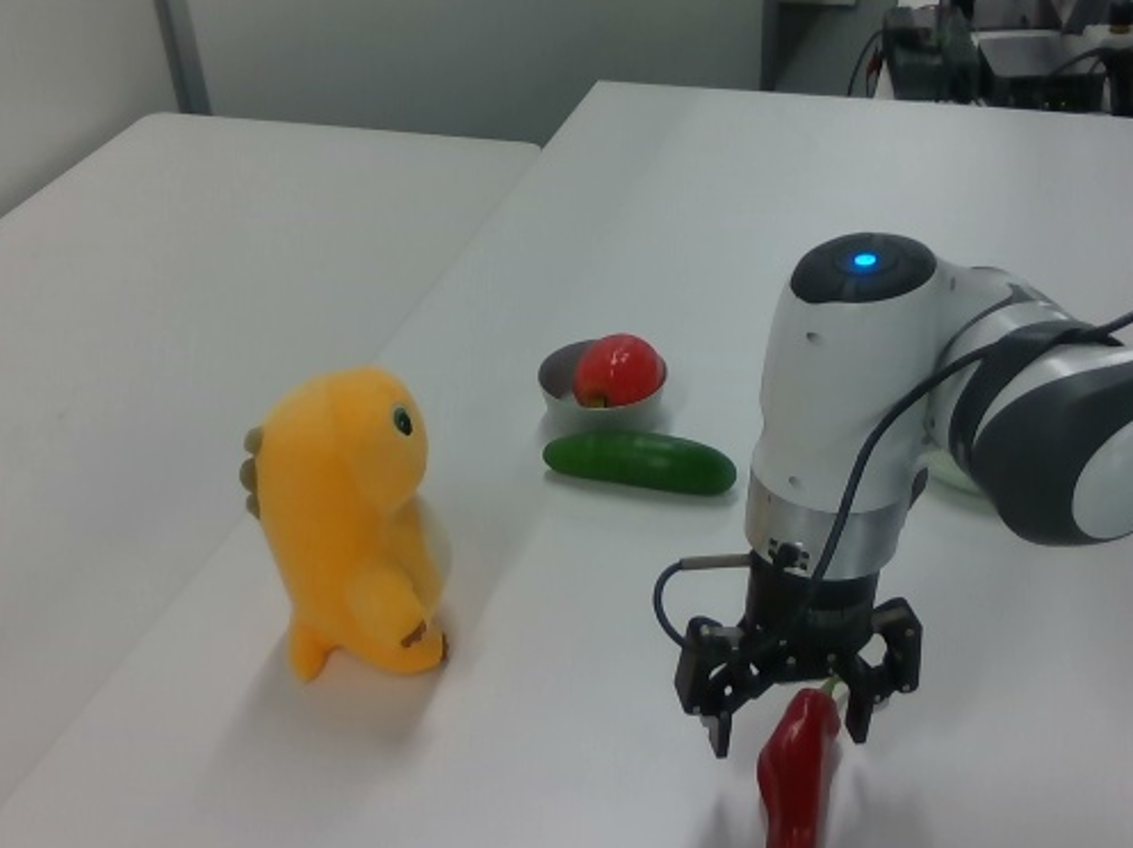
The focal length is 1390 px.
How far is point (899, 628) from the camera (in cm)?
84.6
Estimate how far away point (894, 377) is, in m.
0.697
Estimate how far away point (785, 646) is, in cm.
83.8
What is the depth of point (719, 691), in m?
0.871
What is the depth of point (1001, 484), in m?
0.684
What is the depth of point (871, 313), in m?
0.680
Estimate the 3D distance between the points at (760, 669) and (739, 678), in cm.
1.6
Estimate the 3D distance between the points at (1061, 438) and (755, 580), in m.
0.211
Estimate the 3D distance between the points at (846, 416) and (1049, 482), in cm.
10.2
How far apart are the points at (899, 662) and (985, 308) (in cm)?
24.4
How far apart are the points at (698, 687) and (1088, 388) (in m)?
0.300
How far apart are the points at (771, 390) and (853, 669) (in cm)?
21.4
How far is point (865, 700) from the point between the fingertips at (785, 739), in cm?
5.9
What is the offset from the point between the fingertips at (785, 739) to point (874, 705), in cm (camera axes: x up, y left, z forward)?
2.5, -5.3, -1.7
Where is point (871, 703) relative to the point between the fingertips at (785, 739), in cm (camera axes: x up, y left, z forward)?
2.8, -5.0, -2.6
